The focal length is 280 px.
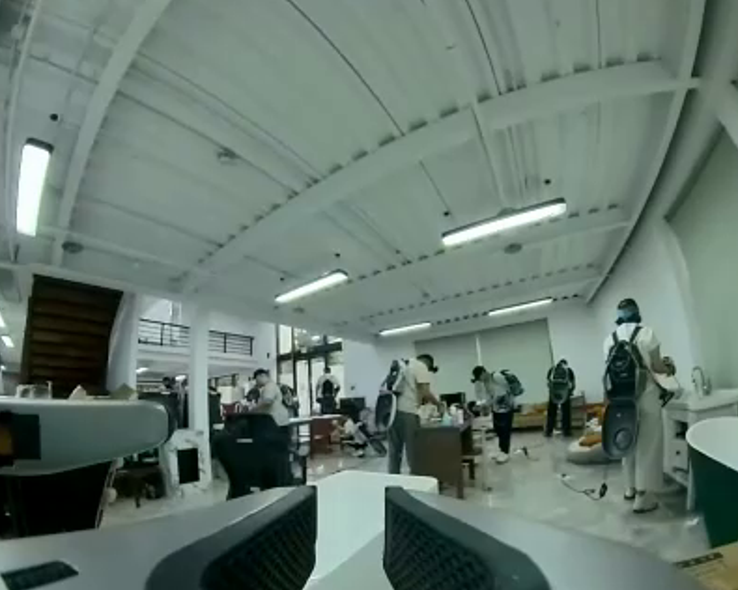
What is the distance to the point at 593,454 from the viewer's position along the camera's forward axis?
254.0 cm

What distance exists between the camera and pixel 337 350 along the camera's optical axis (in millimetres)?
5024

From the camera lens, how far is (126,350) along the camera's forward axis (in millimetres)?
3048

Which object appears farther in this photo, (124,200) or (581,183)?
(581,183)

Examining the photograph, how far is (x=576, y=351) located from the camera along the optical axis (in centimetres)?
453.3

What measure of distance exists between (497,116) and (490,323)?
4.216 meters

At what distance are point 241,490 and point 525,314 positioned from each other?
5.244 meters

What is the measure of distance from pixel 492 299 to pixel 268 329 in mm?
4165

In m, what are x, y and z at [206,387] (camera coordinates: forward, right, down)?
(3.461, -2.289, 1.234)

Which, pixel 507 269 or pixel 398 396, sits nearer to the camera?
pixel 398 396

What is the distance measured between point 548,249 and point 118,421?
4.541 metres

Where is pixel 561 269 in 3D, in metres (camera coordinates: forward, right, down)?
(4.421, 3.247, -0.529)

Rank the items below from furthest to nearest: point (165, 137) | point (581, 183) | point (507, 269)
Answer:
point (507, 269) > point (581, 183) > point (165, 137)

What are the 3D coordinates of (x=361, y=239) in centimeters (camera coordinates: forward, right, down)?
(334.6, -8.4, -64.5)

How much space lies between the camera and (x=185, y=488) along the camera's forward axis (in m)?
2.384

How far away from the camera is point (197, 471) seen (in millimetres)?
2577

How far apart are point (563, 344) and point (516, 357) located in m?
0.916

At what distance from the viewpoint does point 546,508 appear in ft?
5.652

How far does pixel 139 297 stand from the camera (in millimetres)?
3239

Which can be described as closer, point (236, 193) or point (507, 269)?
point (236, 193)

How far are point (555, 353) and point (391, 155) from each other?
15.355ft

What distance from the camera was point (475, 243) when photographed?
11.453ft

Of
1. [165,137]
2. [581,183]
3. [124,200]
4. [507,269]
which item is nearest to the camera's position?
[165,137]
